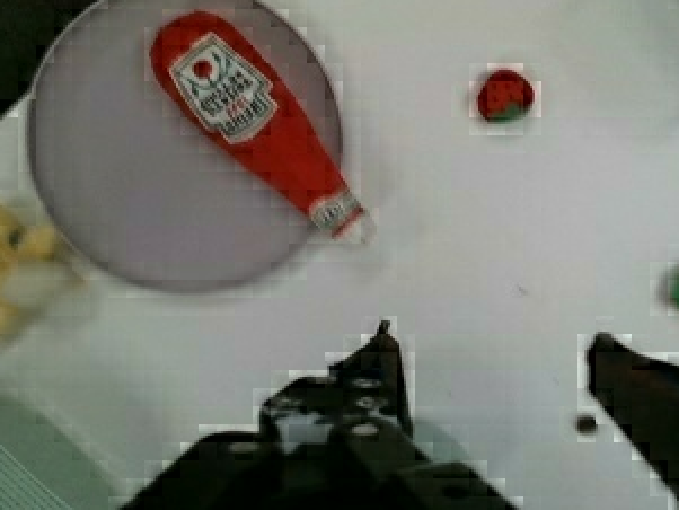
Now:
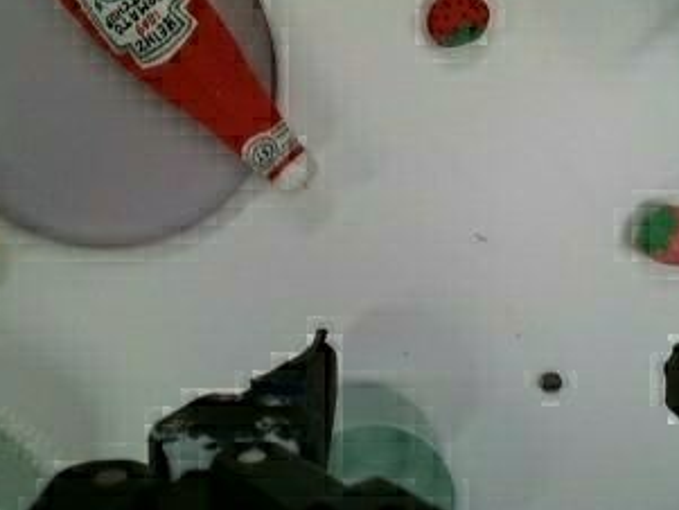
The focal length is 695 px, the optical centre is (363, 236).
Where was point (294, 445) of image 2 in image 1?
on the gripper
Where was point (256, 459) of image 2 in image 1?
on the gripper
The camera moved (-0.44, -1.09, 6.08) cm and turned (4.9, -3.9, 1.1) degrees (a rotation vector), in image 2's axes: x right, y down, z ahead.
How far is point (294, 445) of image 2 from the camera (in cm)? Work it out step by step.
Same point in image 1: it moves with the camera, so can't triangulate
Depth ≈ 10.8 cm
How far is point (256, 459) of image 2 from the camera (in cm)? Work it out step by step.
Same point in image 1: it moves with the camera, so can't triangulate
Depth ≈ 9.9 cm
